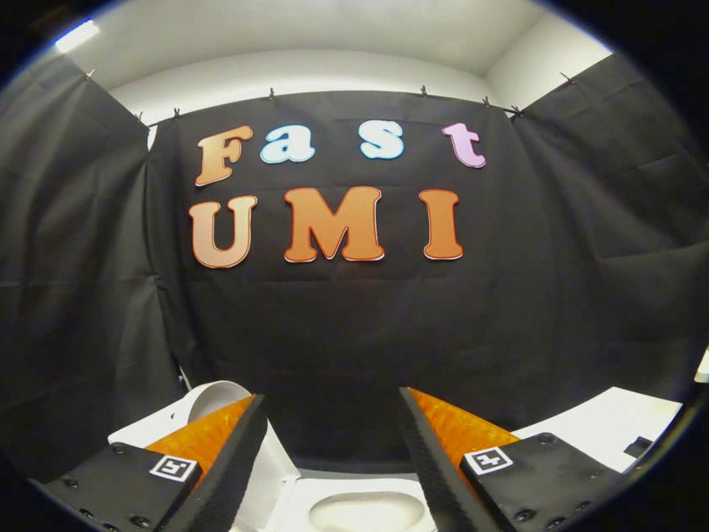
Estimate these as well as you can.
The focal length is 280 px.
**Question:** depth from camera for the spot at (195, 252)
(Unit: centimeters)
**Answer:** Depth: 104.1 centimeters.

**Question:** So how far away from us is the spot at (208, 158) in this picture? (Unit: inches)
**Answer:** 42.0 inches, roughly.

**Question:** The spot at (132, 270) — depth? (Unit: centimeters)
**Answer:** Looks like 95.9 centimeters.

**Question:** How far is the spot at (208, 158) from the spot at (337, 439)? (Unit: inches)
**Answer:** It's about 62.5 inches.

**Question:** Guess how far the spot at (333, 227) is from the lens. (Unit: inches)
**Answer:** About 40.9 inches from the camera.

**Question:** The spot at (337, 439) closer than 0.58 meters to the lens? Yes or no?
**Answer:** no

